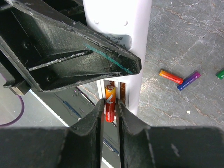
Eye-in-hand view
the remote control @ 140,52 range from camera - 98 millimeters.
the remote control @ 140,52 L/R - Right.
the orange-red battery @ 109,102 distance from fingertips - 13 millimeters.
